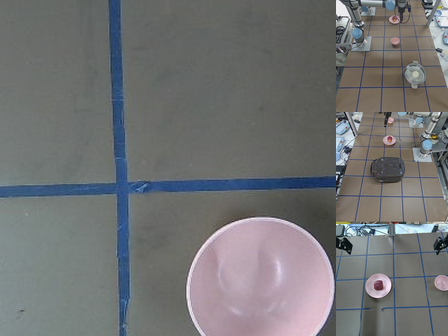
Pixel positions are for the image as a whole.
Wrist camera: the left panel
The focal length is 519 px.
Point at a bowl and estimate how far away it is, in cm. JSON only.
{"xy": [259, 287], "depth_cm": 46.8}
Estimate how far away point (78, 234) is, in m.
0.46
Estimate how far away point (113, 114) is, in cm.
44.3
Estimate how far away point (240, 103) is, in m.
0.45
